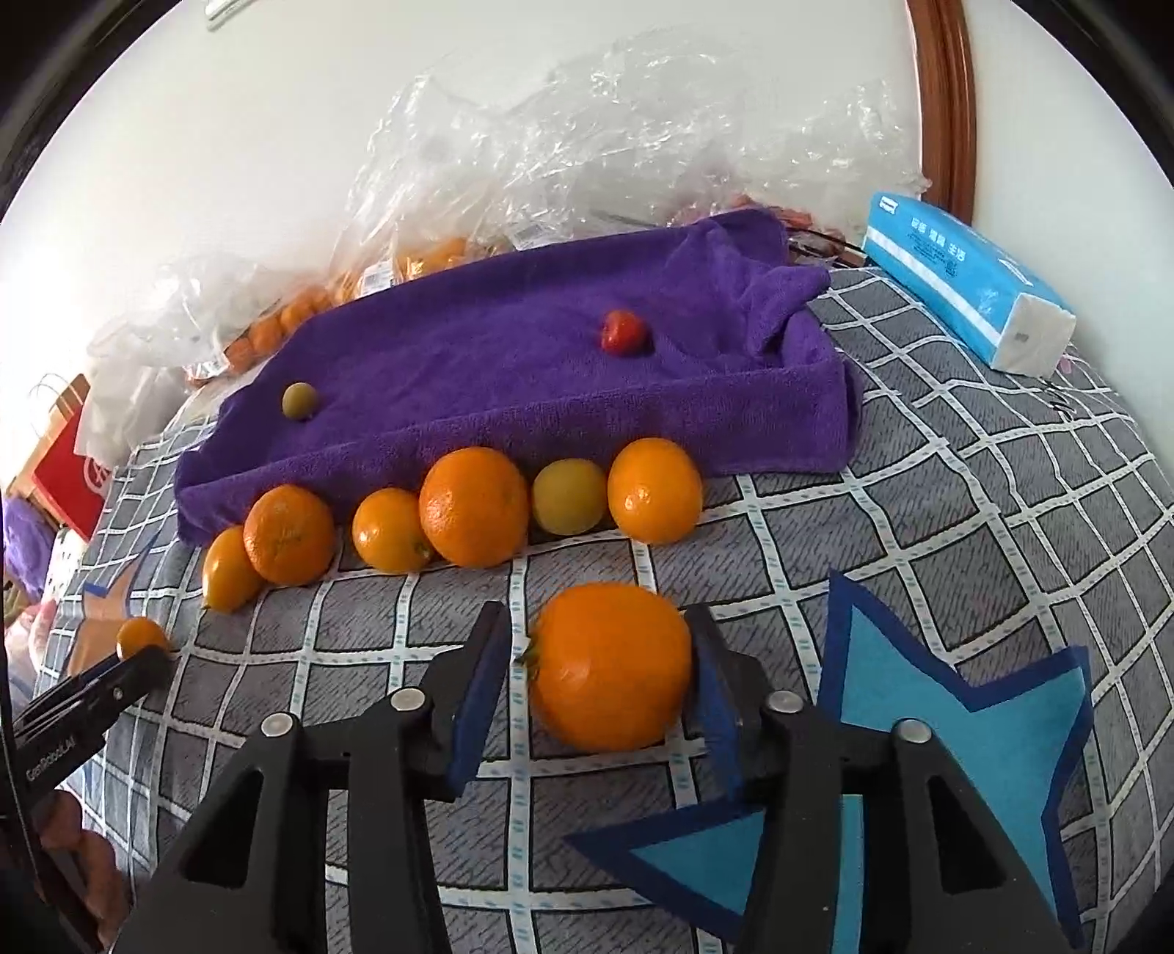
Prompt: Relative to the orange near x=614, y=665, is the green fruit near x=300, y=401 farther from or closer to the camera?
Response: farther

Prompt: Pretend the robot grabs the green fruit near x=300, y=401 and brings it to the orange near x=614, y=665. Does the gripper carry it left or right in the frame?
Response: right

Prompt: Is the small red fruit near x=622, y=330 less than 0.061 metres wide?
Response: yes

Prompt: Horizontally, relative to the green fruit near x=300, y=401, is the purple towel near x=512, y=366 left or right in the picture?
Response: right

Prompt: Using the wrist camera's axes, express the position of the green fruit near x=300, y=401 relative to the small red fruit near x=622, y=330 as left/right, up/down and forward/back distances. A rough figure will do.
Response: left: 0.20 metres, then down: 0.02 metres, then forward: 0.02 metres

Prompt: to bring the orange near x=614, y=665 to the purple towel near x=512, y=366, closer to camera or farther from camera?
Response: farther

Prompt: To drag the green fruit near x=300, y=401 across to the orange near x=614, y=665, does it go up or down in the image?
Response: down

Prompt: From the purple towel near x=512, y=366, is the orange near x=614, y=665 down or up in the frame?
Response: down

